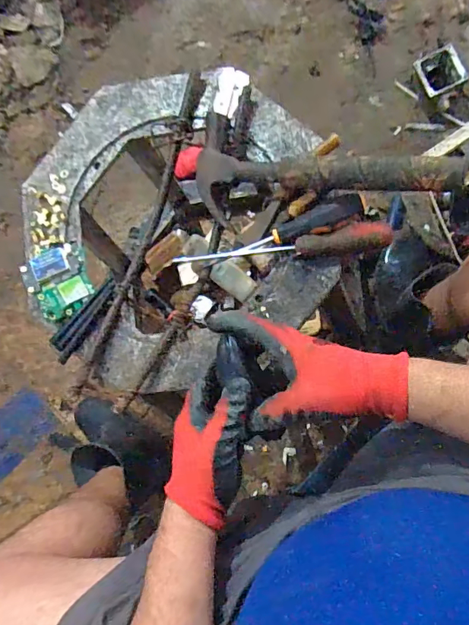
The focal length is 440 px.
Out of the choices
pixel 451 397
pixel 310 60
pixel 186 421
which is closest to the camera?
pixel 451 397

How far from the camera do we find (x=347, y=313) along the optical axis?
0.809 meters

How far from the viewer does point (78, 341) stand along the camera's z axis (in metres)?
0.568

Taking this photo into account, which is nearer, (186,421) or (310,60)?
(186,421)

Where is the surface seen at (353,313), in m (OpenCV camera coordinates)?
(0.224, 0.010, 0.807)

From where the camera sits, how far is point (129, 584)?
15.71 inches

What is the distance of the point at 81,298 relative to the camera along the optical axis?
0.579 m

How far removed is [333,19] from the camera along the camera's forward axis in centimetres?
99.4

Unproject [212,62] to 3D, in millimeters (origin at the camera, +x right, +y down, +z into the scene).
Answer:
(-32, -497, 1047)

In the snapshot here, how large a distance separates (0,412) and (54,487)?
0.196 m

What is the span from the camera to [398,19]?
3.153 ft

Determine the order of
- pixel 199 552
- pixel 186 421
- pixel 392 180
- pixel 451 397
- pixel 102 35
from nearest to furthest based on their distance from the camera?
pixel 451 397 < pixel 199 552 < pixel 186 421 < pixel 392 180 < pixel 102 35

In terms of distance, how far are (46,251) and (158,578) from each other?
41.4cm

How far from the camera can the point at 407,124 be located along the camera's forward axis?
3.082 feet

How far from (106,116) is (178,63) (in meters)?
0.506

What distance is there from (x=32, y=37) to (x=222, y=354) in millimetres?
1104

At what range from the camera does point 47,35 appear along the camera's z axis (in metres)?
1.198

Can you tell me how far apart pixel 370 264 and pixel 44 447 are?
0.744 m

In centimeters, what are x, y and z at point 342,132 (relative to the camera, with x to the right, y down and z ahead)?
(23.5, -35.8, 98.3)

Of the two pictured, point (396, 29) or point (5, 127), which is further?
point (5, 127)

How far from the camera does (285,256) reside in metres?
0.543

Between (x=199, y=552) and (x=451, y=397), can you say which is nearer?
(x=451, y=397)

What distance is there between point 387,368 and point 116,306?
13.95 inches
